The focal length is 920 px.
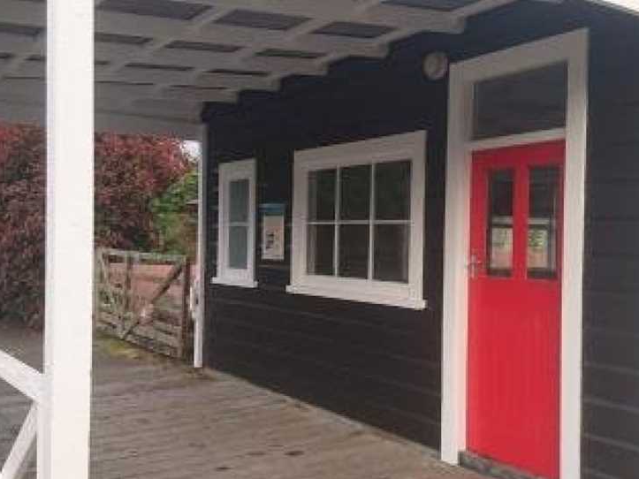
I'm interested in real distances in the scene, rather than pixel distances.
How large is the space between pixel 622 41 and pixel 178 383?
555 centimetres

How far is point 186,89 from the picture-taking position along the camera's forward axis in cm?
808

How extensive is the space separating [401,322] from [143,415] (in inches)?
92.5

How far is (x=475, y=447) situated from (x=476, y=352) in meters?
0.59

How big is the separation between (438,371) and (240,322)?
10.6ft

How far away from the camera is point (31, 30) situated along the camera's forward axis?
5.72 metres

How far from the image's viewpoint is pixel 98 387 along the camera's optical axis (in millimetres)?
8595

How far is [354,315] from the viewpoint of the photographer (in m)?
6.76

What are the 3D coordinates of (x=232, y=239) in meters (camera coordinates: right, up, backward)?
(-0.85, 0.00, -8.99)

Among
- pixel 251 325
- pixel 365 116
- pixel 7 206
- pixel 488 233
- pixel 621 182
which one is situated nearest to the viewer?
pixel 621 182

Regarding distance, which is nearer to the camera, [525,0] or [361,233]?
[525,0]

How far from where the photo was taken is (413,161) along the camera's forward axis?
19.9 ft

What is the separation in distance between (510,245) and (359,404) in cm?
202

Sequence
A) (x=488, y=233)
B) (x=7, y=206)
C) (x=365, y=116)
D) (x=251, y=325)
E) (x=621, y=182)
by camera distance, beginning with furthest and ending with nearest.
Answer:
(x=7, y=206), (x=251, y=325), (x=365, y=116), (x=488, y=233), (x=621, y=182)

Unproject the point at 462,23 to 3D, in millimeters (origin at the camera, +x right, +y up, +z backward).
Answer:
(869, 1312, -5547)

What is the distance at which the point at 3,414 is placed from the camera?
7361mm

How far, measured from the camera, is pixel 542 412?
5087 millimetres

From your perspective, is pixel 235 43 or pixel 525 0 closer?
pixel 525 0

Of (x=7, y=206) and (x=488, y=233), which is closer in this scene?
(x=488, y=233)

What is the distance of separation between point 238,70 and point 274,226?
148 cm

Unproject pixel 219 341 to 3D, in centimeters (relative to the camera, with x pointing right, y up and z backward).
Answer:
(-99, -102, -914)

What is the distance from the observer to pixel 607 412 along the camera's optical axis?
4.59 m

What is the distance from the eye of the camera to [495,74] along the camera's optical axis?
5.33m
